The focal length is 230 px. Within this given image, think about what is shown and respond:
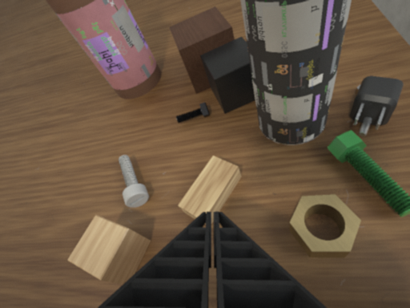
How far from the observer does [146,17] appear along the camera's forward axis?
16.19 inches

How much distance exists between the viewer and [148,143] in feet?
0.761

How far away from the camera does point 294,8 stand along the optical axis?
0.100 meters

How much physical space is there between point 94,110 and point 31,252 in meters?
0.167

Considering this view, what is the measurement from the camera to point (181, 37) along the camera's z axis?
0.224 metres

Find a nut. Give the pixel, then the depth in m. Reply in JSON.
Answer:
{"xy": [334, 213], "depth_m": 0.138}

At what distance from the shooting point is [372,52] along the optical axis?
0.215m

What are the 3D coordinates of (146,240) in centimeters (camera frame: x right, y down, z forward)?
(-4.3, 6.2, 16.7)

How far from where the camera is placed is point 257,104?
169mm

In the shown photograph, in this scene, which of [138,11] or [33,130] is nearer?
[33,130]

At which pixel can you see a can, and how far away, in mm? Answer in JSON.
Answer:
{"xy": [294, 63], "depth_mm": 122}

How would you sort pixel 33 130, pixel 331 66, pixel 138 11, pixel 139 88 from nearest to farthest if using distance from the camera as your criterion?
pixel 331 66 < pixel 139 88 < pixel 33 130 < pixel 138 11

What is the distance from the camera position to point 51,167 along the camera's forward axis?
254 mm

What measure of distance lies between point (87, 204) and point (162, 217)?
0.261 ft

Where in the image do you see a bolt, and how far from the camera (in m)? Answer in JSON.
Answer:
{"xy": [133, 190], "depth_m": 0.180}

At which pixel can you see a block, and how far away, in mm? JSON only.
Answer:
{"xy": [210, 189], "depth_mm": 165}

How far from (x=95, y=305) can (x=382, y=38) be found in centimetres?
33.2

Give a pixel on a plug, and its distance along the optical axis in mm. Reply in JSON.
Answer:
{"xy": [376, 102], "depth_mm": 156}

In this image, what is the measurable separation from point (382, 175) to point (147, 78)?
241 mm

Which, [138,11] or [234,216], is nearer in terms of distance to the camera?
[234,216]

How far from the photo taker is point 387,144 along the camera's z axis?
163 mm

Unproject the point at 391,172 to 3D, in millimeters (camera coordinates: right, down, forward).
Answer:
(122, 12, 152)
